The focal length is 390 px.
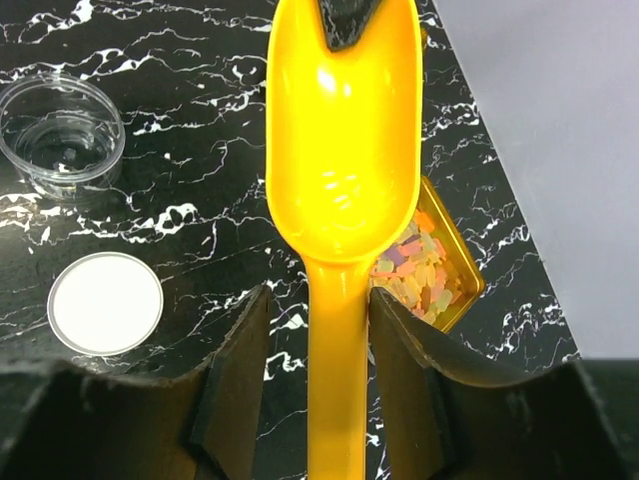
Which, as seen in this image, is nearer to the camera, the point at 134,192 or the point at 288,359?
the point at 134,192

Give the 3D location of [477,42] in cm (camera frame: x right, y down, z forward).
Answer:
(24.4, -31.9, 61.3)

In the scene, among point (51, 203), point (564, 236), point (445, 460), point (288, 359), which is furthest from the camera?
point (564, 236)

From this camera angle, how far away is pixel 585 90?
0.519 m

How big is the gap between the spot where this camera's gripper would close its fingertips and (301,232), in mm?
25

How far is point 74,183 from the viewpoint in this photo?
29.5 cm

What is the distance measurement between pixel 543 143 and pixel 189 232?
526mm

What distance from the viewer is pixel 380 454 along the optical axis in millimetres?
429

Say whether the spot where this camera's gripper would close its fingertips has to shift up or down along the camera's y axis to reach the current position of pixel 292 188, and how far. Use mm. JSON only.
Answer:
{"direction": "up", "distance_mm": 41}

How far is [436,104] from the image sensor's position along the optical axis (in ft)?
1.956

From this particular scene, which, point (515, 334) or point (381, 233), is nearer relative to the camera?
point (381, 233)

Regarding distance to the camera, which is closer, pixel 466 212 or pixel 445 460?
pixel 445 460

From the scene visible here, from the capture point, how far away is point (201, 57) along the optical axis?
0.421m

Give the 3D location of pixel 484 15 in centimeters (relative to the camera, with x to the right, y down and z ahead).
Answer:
(24.7, -34.9, 59.1)

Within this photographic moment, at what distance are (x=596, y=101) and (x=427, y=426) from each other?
23.93 inches

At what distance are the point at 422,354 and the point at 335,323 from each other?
0.058 meters

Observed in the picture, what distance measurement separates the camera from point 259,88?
44.9cm

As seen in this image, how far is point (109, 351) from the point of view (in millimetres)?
322

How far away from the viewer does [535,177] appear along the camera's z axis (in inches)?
24.04

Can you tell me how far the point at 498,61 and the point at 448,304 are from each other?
0.388 meters

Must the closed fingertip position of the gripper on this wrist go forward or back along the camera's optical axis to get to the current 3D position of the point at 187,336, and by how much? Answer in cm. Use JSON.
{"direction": "forward", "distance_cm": 20.9}

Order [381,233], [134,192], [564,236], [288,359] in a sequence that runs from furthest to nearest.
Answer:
[564,236] → [288,359] → [134,192] → [381,233]

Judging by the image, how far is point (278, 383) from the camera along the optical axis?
0.390 metres

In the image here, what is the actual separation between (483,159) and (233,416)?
62.8 centimetres

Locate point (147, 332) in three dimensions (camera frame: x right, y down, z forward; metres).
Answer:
(-0.153, 0.076, 0.337)

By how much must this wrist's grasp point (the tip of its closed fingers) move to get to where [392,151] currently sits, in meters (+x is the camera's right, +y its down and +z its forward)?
(0.028, -0.055, 0.000)

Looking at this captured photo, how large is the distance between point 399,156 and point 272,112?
51 mm
